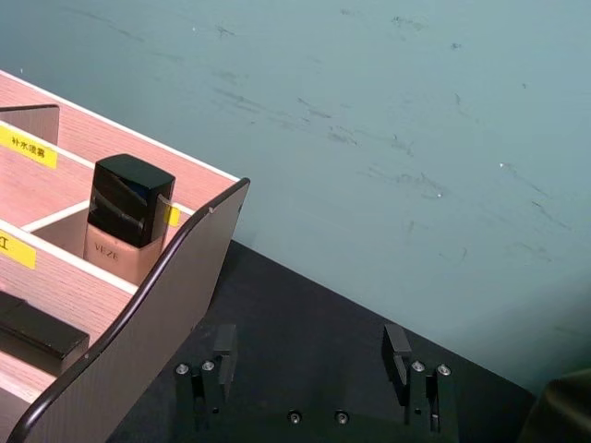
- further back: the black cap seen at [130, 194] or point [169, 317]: point [169, 317]
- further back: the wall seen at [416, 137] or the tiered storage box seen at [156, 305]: wall
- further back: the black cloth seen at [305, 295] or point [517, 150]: black cloth seen at [305, 295]
